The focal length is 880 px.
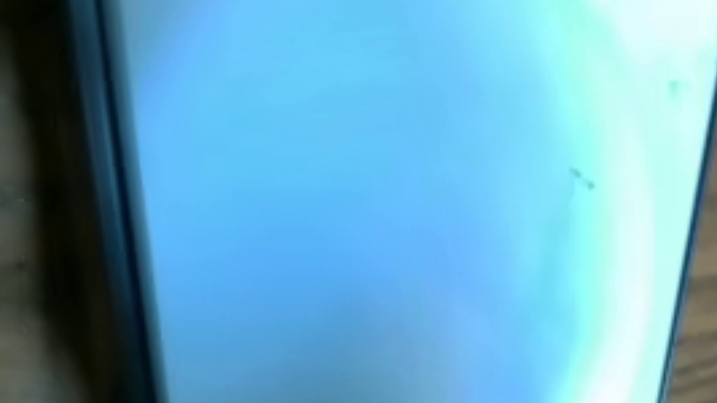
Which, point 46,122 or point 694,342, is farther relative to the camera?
point 694,342

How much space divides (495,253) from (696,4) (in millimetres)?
34

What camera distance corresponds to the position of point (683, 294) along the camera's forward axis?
0.123 meters

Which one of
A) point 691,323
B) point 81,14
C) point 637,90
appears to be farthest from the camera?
point 691,323

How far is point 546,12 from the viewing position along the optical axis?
3.21 inches

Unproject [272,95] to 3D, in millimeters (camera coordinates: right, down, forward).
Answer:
(-7, -8, 71)

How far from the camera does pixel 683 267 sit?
115mm

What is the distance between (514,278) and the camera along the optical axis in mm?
91

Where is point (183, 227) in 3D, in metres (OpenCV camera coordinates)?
(-0.014, 0.002, 0.071)

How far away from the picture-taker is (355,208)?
0.078 m

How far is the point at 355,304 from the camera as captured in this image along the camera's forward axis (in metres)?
0.081

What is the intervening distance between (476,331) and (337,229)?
0.022 metres

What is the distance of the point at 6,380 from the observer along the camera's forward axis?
7.8 cm

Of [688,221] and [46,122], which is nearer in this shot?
[46,122]

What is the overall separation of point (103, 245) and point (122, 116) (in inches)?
0.63

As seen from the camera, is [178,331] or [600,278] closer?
[178,331]

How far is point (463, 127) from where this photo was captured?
0.266 ft

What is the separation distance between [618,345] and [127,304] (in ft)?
0.195

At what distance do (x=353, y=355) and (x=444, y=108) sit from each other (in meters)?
0.025

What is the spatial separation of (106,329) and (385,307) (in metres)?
0.026

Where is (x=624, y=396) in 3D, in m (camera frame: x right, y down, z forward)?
(0.035, 0.025, 0.110)

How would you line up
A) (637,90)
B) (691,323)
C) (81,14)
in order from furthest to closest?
(691,323)
(637,90)
(81,14)

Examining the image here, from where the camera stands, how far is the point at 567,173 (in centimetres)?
9.0
